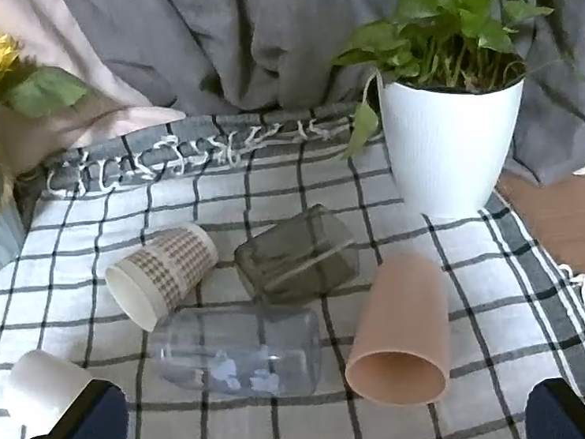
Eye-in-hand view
Operator: One statement says the white plant pot at x=448, y=142 is right of the image centre; another says it is left. Which should be accepted, the first or the second?
Robot: The first
Operator: Would a robot that believes the patterned paper cup at x=160, y=276 is further right than the peach cup at x=401, y=332 in this view be mistaken?
Robot: Yes
Operator: Suppose a robot must pull the white plant pot at x=448, y=142, not push it, so it lines up with the image centre. Which side of the white plant pot at x=448, y=142 should the gripper hold, right or left?
Robot: Left
Operator: Of the peach cup at x=401, y=332 or the patterned paper cup at x=160, y=276, which one would someone be wrong to call the one on the right in this photo?
Robot: The patterned paper cup
